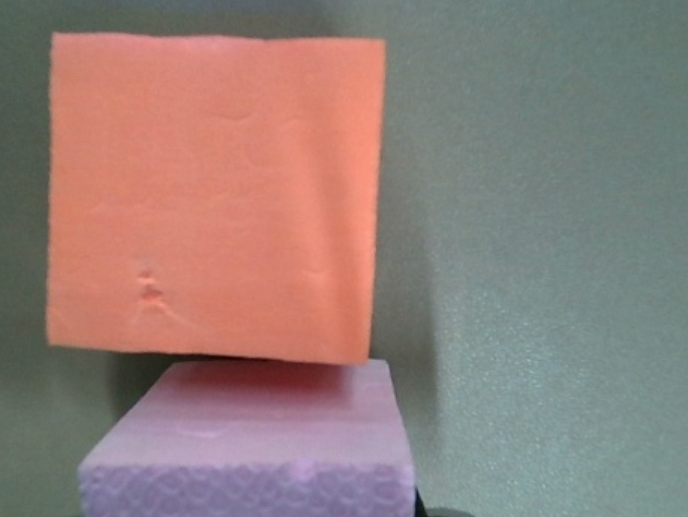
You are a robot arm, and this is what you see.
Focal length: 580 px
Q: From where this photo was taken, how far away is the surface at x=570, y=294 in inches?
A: 6.5
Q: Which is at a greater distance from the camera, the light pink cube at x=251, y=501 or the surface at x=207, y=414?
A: surface at x=207, y=414
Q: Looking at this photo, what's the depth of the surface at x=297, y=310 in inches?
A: 4.2
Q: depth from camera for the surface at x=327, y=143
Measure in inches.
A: 4.1
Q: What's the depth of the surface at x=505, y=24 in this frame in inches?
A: 6.3
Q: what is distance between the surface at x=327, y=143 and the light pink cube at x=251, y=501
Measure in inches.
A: 2.5
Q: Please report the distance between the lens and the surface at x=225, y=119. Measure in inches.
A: 4.1
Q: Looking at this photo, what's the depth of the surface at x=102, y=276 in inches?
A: 4.2
